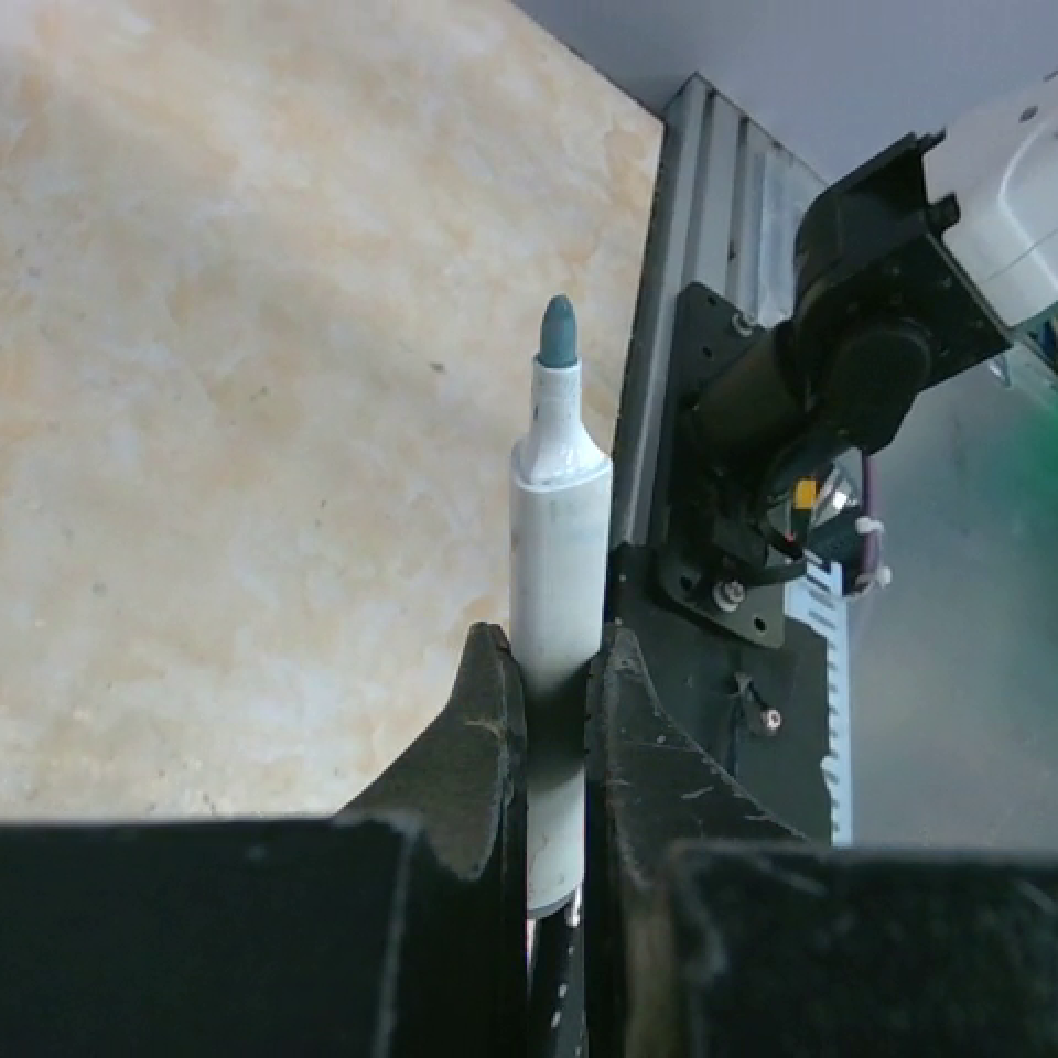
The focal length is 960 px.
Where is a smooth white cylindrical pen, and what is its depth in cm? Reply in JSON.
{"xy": [556, 490], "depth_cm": 10.9}
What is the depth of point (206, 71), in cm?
37.1
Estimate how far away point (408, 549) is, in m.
0.327
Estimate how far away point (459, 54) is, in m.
0.481
